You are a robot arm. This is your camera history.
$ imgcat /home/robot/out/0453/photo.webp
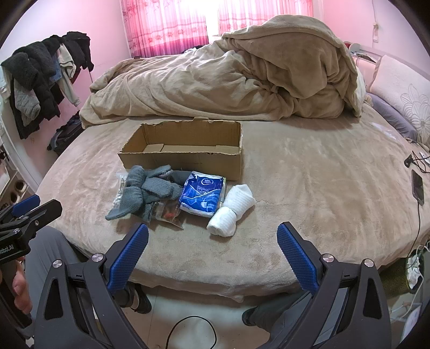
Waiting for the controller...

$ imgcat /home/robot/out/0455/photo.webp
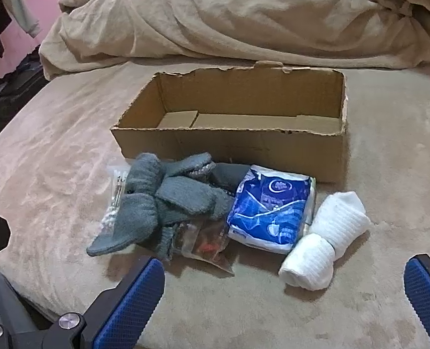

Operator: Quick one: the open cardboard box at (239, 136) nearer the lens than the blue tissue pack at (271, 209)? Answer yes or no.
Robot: no
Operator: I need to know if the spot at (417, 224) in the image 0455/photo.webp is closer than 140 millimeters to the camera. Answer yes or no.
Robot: no
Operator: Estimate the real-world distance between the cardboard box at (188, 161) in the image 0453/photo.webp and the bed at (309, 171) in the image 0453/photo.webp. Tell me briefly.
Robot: Somewhere around 259 millimeters.
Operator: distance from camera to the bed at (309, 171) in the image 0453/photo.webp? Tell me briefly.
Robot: About 322 millimeters.
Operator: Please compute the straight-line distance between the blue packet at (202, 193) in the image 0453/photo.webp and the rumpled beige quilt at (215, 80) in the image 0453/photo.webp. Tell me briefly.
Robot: Best guess: 364 millimeters.
